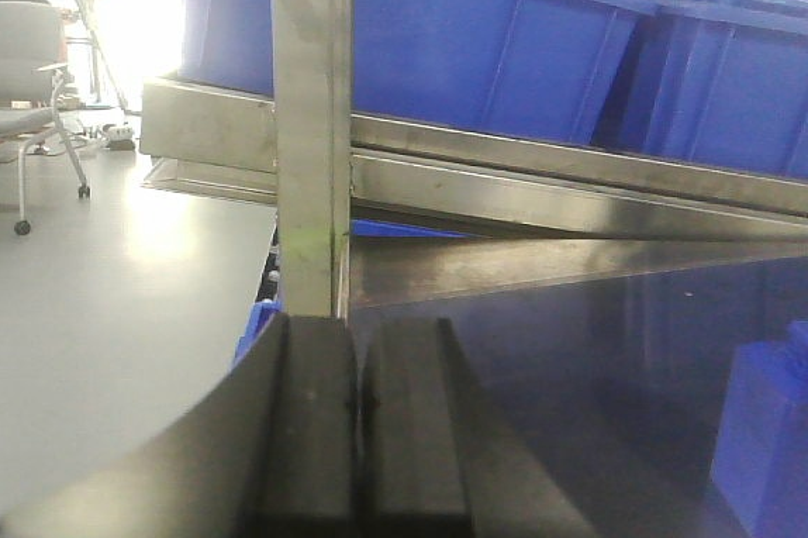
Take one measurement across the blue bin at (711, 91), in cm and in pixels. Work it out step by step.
Physical size: about 14.6 cm
Endpoints: (701, 163), (725, 7)
Apparent size = sqrt((725 - 701)^2 + (163 - 7)^2) = 158 px
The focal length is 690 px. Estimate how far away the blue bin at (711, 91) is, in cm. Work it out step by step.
Depth = focal length * physical size / apparent size = 690 * 14.6 / 158 = 63.8 cm
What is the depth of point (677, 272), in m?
0.56
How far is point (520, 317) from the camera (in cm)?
47.4
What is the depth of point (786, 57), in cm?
65.0
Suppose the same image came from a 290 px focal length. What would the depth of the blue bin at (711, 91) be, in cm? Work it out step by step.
Depth = focal length * physical size / apparent size = 290 * 14.6 / 158 = 26.8 cm
